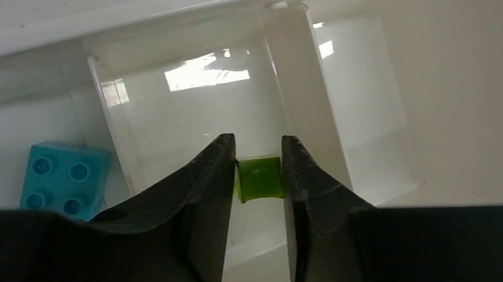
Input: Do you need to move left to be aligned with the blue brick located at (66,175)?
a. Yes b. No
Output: a
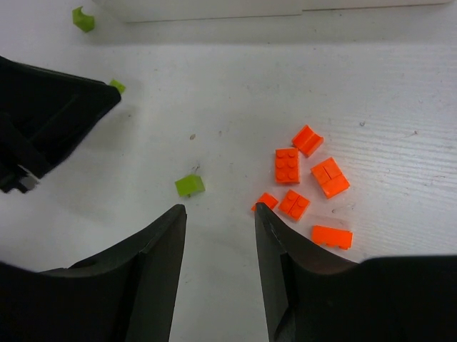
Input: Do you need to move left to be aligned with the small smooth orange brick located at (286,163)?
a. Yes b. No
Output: b
